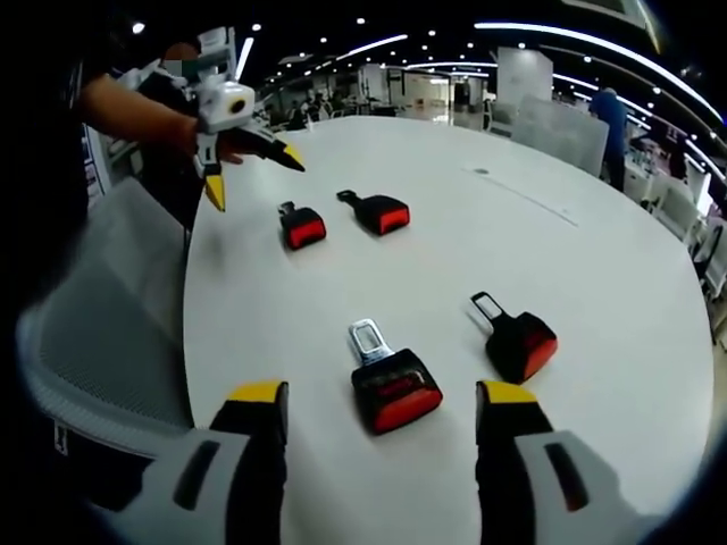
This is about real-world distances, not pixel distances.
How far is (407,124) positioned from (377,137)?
16.19 inches

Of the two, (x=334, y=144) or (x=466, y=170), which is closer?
(x=466, y=170)

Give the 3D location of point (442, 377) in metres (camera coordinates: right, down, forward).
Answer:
(0.051, 0.072, 0.159)

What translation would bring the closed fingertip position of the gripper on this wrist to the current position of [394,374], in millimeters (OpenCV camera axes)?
(10, -4, 12)

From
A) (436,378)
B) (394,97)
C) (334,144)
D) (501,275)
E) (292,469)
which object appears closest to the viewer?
(292,469)

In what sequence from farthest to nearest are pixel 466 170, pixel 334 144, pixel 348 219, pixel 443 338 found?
pixel 334 144 > pixel 466 170 > pixel 348 219 > pixel 443 338

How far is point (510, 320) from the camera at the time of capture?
16.0cm

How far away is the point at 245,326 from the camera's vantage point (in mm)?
204

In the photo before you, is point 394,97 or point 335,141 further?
point 394,97

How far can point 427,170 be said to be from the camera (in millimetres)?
464

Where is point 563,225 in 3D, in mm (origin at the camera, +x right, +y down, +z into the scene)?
(319, -88, 297)

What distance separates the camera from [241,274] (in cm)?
26.1

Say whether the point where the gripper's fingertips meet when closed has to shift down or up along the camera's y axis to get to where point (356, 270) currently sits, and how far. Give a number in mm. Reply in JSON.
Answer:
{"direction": "up", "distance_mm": 70}

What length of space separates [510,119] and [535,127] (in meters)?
2.011

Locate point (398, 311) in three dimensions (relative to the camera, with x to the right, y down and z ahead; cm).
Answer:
(2.3, 2.9, 20.7)

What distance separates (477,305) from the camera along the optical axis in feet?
0.625

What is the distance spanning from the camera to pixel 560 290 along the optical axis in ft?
0.670

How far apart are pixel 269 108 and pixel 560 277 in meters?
6.955

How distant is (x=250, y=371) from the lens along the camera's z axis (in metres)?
0.169

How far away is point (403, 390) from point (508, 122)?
3129 millimetres

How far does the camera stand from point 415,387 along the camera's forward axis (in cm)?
12.8

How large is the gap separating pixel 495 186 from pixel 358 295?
0.366m

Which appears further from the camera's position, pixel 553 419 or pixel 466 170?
pixel 466 170

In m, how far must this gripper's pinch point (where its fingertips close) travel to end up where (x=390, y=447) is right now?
0.047

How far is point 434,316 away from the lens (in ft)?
0.654

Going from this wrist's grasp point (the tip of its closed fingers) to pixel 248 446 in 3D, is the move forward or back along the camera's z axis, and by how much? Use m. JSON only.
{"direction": "back", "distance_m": 0.071}

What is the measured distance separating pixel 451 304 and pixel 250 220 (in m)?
0.342
